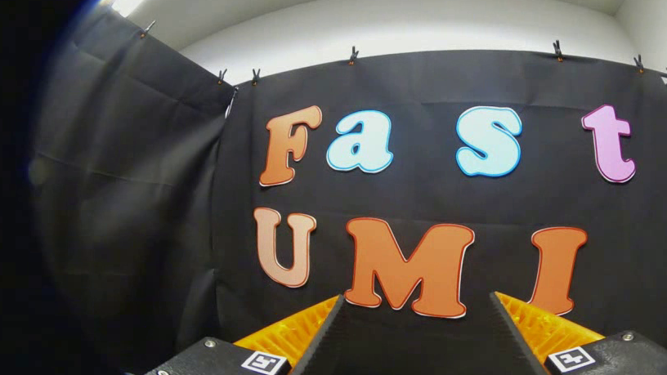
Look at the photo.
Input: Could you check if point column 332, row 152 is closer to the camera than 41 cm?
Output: no
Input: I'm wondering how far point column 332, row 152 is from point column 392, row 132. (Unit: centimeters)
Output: approximately 20.2 cm
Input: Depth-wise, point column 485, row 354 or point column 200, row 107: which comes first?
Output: point column 485, row 354
